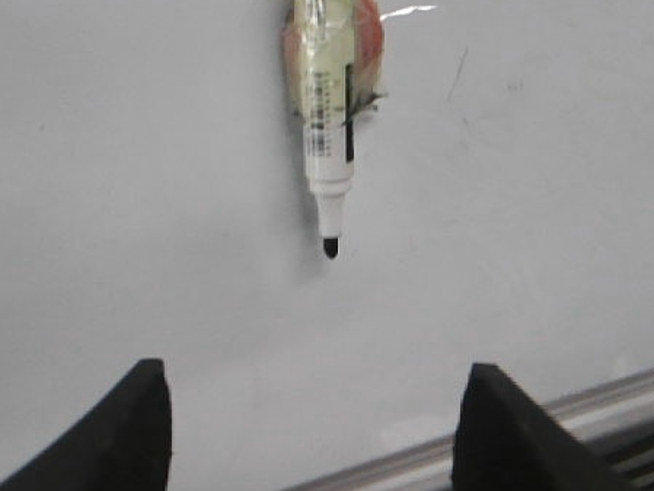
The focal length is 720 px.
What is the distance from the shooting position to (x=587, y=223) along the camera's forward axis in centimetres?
25.0

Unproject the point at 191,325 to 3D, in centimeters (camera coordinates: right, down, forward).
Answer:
(-4.4, 2.6, 23.6)

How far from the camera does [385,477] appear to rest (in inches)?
10.50

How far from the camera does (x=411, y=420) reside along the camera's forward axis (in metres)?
0.26

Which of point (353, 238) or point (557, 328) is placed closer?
point (353, 238)

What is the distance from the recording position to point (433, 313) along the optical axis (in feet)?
0.82

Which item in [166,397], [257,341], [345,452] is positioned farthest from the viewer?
[345,452]

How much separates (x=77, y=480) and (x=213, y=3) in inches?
6.26

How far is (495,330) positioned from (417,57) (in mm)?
100

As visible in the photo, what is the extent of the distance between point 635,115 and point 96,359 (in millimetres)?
194

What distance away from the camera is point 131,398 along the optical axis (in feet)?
0.32

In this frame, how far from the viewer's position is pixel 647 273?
261mm

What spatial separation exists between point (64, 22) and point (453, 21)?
115mm

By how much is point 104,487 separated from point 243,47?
155 mm

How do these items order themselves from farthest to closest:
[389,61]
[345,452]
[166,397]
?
[345,452], [389,61], [166,397]

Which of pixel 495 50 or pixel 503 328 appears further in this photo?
pixel 503 328

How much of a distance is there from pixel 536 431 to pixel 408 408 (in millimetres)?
172

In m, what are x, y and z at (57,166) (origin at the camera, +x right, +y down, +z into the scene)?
(-0.080, -0.023, 0.212)

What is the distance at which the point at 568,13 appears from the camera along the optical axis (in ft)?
0.74

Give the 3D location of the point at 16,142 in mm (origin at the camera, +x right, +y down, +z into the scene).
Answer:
(-91, -30, 208)

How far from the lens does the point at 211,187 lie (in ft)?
0.73

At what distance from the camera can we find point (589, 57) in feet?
0.76
